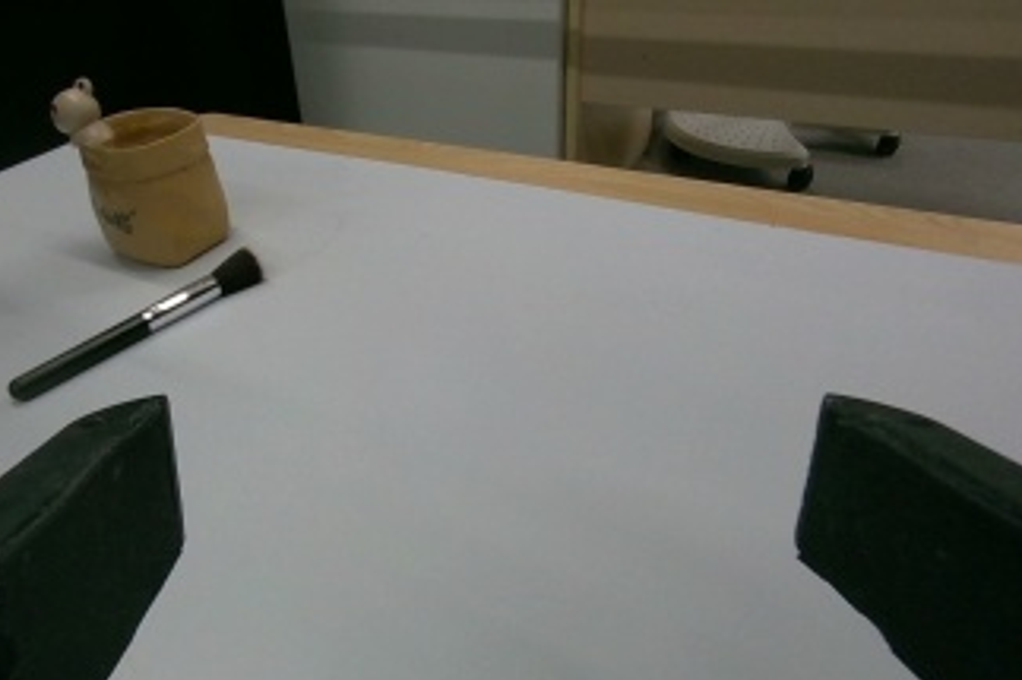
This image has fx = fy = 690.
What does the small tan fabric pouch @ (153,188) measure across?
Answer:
about 7.6 cm
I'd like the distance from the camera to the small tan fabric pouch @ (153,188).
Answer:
about 39.6 cm
